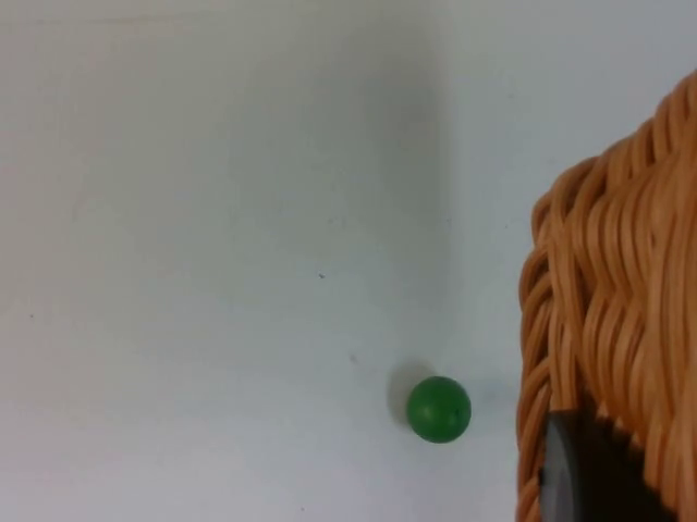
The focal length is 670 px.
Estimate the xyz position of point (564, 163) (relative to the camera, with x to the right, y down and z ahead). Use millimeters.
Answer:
(179, -93, 568)

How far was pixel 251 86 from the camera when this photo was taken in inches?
17.25

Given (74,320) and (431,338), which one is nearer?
(74,320)

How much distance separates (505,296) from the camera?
1.719ft

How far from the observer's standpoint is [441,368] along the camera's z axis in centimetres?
49.0

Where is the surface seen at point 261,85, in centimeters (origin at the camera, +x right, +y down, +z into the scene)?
(-6.0, -12.4, 44.2)

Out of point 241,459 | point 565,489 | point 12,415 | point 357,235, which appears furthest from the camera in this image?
point 357,235

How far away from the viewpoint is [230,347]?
1.364 feet

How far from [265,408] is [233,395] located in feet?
0.074

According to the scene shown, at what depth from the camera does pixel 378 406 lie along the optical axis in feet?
1.516

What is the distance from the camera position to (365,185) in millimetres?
473

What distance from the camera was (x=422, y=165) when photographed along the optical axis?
0.497 m

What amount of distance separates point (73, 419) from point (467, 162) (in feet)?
1.080

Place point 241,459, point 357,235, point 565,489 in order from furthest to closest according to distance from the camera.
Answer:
point 357,235 > point 241,459 > point 565,489

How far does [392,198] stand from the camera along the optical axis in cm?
48.3

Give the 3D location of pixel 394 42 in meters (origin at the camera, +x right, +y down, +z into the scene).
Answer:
(0.031, -0.170, 0.496)

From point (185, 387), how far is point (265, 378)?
5.0 cm

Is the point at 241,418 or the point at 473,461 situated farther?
the point at 473,461

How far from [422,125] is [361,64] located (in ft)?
0.209

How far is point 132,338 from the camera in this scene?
0.389 metres

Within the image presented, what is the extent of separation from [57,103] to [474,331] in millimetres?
320

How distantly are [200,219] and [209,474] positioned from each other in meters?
0.155

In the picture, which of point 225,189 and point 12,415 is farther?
point 225,189
